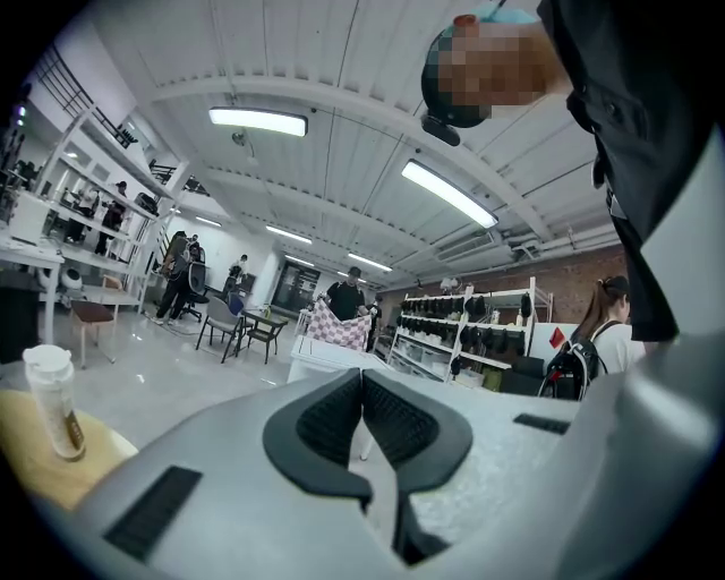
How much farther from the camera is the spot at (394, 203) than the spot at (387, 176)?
0.51m
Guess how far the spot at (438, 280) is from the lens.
4.26m
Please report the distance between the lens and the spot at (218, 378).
1.41m
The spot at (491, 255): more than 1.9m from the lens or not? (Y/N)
Y
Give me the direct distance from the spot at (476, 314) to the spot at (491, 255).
1.10m
